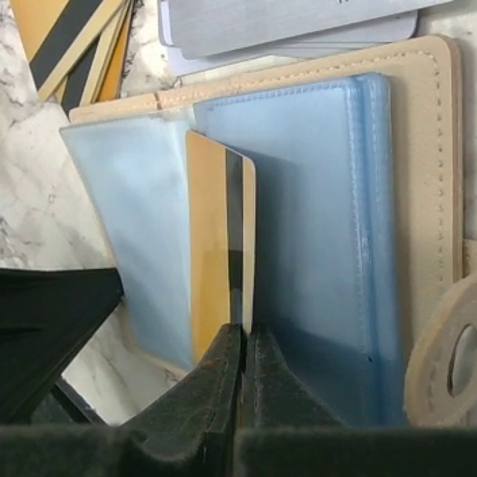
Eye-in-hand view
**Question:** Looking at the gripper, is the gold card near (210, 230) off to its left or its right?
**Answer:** Left, I think.

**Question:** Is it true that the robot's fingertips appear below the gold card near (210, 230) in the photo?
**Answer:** Yes.

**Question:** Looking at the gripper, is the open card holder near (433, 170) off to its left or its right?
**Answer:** Right, I think.

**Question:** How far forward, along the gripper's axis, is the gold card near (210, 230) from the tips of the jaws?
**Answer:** 27 mm from the fingertips.

